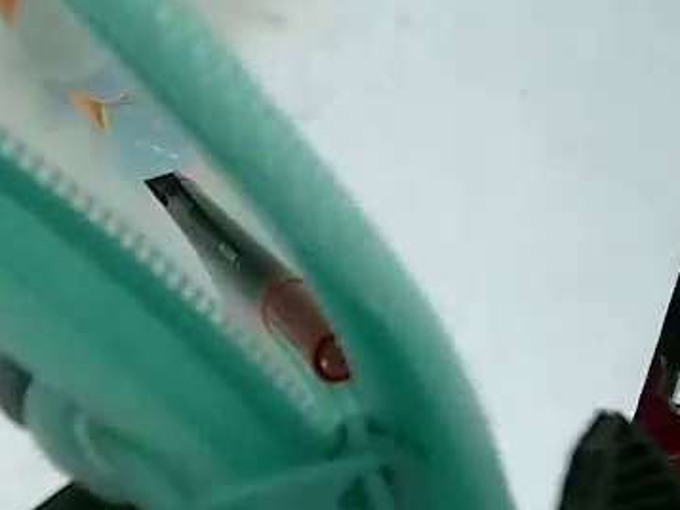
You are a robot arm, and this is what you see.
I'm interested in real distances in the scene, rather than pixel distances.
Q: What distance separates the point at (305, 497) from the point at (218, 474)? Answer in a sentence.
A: The real-world distance between the point at (305, 497) and the point at (218, 474) is approximately 0.4 inches.
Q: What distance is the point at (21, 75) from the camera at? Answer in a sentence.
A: The camera is separated from the point at (21, 75) by 10.9 inches.
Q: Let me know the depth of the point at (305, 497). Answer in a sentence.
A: The range from the camera to the point at (305, 497) is 3.9 inches.
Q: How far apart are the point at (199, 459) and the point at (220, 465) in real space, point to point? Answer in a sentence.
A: Between the point at (199, 459) and the point at (220, 465), the distance is 0.1 inches.
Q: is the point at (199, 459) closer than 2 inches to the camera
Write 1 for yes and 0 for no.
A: 0
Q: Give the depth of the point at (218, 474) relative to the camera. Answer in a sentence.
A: Relative to the camera, the point at (218, 474) sits at a depth of 3.7 inches.
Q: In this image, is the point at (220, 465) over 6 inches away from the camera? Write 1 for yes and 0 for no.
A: 0
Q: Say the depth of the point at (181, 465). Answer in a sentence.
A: The camera is separated from the point at (181, 465) by 3.6 inches.
